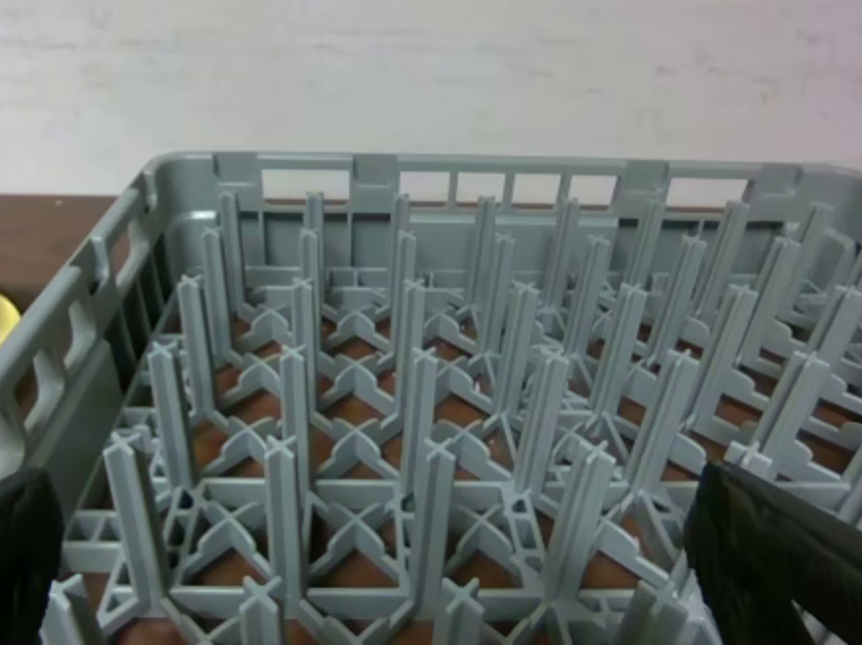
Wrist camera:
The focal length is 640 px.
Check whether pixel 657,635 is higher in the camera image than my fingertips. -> no
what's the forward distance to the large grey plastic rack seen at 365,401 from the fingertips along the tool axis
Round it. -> 22 centimetres
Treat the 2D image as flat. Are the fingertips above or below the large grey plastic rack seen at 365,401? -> below
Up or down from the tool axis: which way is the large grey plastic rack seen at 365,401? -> down
